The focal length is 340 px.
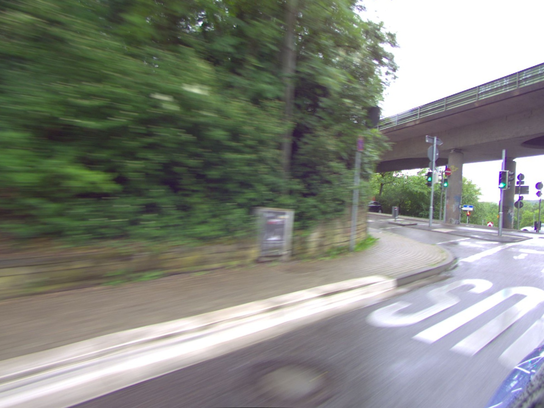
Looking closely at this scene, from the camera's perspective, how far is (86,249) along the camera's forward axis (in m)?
4.62

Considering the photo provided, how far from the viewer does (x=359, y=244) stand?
9544mm

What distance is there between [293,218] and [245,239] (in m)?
1.86

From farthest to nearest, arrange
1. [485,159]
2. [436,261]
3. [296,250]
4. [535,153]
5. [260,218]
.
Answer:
1. [485,159]
2. [535,153]
3. [436,261]
4. [296,250]
5. [260,218]

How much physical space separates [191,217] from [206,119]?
171 centimetres

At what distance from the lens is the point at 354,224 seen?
29.4 feet

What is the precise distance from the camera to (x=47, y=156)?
484 cm

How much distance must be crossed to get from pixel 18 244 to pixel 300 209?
540 cm

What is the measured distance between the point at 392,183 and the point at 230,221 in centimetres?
5015

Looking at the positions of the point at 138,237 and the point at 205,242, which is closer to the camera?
the point at 138,237

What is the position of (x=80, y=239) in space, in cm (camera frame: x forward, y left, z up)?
(473, 276, -50)

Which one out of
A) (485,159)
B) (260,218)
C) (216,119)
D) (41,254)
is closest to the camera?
(41,254)

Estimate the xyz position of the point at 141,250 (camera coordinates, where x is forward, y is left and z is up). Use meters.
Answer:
(5.07, 2.00, -0.68)

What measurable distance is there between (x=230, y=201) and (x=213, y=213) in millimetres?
414

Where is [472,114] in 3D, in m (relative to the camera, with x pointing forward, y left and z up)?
(23.72, -13.65, 5.88)

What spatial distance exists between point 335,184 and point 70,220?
6294 mm

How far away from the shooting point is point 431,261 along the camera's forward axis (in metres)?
8.00

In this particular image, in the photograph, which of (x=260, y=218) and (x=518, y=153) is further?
(x=518, y=153)

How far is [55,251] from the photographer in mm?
4357

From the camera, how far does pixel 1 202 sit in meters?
4.81

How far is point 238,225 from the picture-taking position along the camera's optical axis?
668 centimetres

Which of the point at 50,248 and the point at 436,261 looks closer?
the point at 50,248

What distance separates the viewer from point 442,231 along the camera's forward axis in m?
17.8
